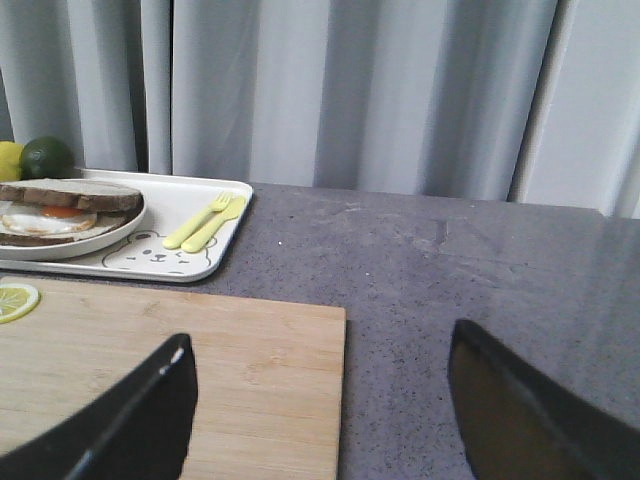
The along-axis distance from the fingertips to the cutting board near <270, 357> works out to 232 mm.
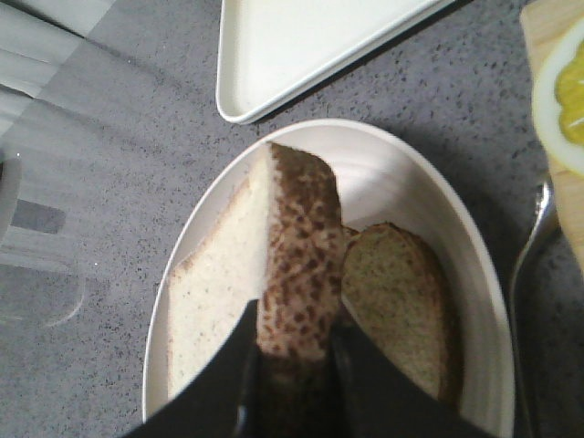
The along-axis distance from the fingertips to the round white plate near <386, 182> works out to 72 mm.
